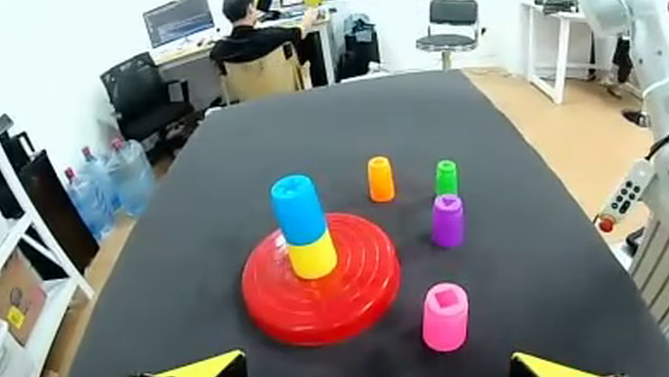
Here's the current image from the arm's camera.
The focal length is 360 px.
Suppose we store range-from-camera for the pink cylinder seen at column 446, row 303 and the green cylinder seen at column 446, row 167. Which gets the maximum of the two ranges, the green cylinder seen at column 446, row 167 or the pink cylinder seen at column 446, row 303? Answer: the green cylinder
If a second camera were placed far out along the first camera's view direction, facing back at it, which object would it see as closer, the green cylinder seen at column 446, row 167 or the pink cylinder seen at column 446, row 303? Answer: the green cylinder
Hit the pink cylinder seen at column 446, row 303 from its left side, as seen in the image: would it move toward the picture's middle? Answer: no
